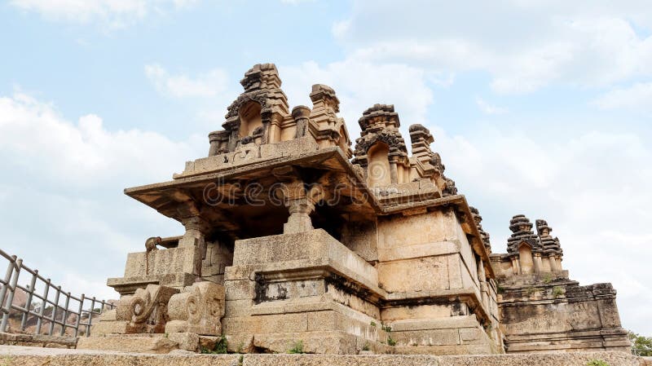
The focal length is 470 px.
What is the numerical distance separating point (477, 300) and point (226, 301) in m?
5.31

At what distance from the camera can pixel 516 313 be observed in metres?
19.3

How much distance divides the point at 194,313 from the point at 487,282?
41.0 feet

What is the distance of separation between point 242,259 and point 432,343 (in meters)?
4.07

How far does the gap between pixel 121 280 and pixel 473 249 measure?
9255 millimetres

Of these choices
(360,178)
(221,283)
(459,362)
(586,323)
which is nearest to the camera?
(459,362)

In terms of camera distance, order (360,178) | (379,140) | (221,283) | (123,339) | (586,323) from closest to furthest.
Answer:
1. (123,339)
2. (360,178)
3. (221,283)
4. (379,140)
5. (586,323)

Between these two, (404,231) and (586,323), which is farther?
(586,323)

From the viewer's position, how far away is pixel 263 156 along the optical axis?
10.1 m

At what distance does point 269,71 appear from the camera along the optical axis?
13.5 metres

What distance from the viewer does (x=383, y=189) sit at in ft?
38.4

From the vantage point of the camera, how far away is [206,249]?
11.4 meters

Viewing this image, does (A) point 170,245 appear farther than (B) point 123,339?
Yes

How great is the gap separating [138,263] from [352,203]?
460 cm

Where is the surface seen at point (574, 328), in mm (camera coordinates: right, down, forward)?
(9763, 5721, 18328)

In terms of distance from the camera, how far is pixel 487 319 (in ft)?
41.7

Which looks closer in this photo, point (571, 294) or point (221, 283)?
point (221, 283)

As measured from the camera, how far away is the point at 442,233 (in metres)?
10.2

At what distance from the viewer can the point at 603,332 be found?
17.9 metres

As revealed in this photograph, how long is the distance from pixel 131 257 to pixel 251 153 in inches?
130

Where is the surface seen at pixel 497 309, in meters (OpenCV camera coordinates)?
(7.04, 5.19, 19.19)

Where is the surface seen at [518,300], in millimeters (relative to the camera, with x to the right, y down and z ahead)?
(7990, 4865, 19375)

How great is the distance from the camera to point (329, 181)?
907cm
